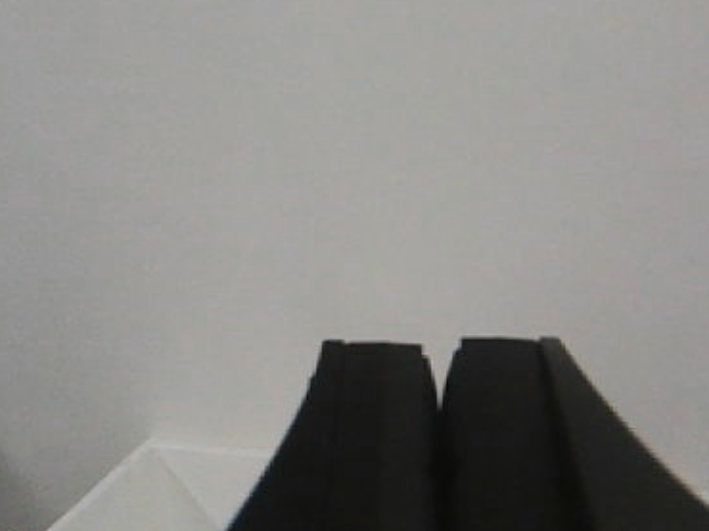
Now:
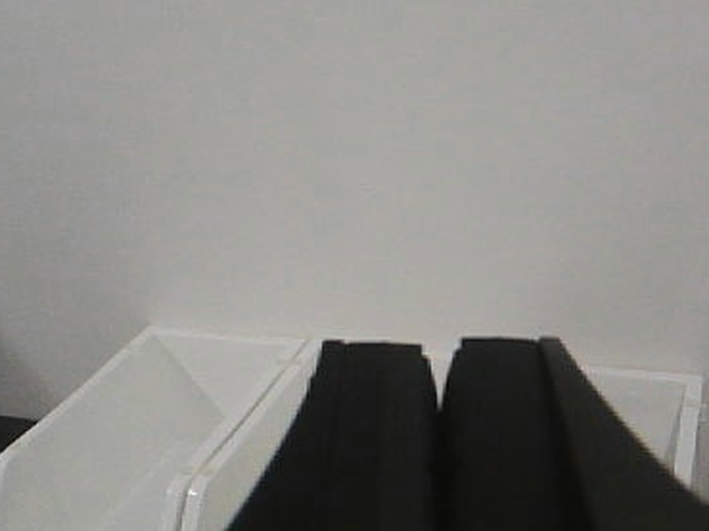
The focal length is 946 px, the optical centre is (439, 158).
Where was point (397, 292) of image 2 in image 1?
hidden
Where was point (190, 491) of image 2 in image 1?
out of view
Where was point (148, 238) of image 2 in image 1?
[150, 348]
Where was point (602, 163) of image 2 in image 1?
[602, 270]
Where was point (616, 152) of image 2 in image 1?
[615, 259]
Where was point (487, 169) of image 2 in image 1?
[488, 276]
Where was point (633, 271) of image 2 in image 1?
[636, 379]
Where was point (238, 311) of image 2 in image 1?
[240, 422]
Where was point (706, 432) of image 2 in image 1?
out of view
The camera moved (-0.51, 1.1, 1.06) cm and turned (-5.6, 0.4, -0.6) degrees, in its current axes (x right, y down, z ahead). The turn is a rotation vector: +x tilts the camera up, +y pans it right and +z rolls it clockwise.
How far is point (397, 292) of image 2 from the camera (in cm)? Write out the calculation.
Same point in image 1: hidden, so can't triangulate
Depth by eye ≈ 77.9 cm
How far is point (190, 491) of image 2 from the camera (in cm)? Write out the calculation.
Same point in image 1: out of view, so can't triangulate
Depth by eye ≈ 64.6 cm
